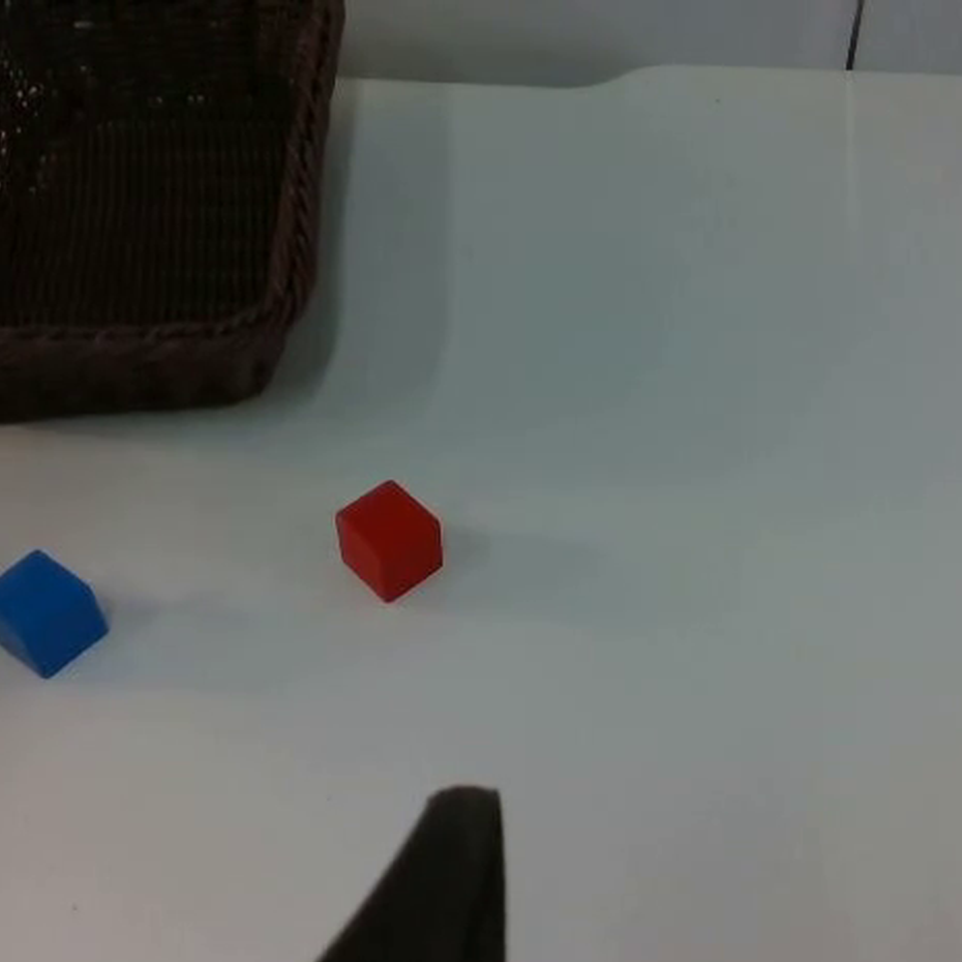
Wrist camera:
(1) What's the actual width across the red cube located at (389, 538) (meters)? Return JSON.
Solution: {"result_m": 0.042}
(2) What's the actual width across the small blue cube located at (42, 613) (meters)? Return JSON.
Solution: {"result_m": 0.037}
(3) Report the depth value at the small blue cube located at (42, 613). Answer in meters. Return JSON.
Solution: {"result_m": 0.457}
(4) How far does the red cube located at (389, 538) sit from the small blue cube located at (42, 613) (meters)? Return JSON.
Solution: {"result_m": 0.126}
